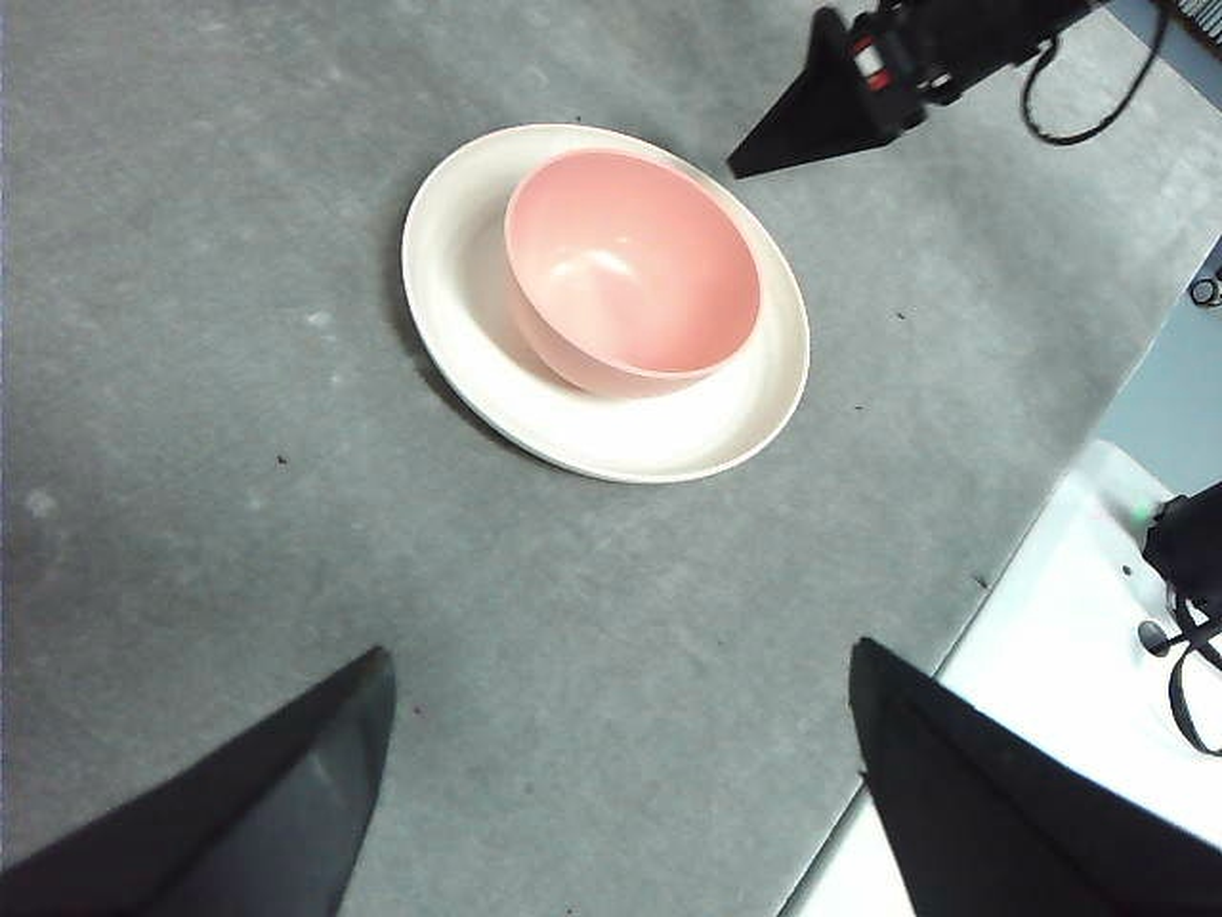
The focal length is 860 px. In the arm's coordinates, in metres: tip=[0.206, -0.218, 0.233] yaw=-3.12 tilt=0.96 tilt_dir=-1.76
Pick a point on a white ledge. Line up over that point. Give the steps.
White ledge: at (1070, 631)
Going straight down, the gripper lands at: (446, 875)
Gap right in the picture ≈ 0.299 m
Gap up in the picture ≈ 0.124 m
Picture right, in the arm's axes = (cos(yaw), sin(yaw)) = (cos(-3.12), sin(-3.12)) = (-1.000, -0.022)
Picture up, in the arm's axes = (-sin(yaw), cos(yaw)) = (0.022, -1.000)
Move = gap right × picture right + gap up × picture up = 0.299 × (-1.000, -0.022) + 0.124 × (0.022, -1.000) = (-0.296, -0.131) m
New position = tip + move = (0.206, -0.218) + (-0.296, -0.131) = (-0.090, -0.349) m
Distance to move = √((-0.296)² + (-0.131)²) = 0.324 m
Already lined up (within 0.02 m)? 0.324 ≥ 0.02, so no
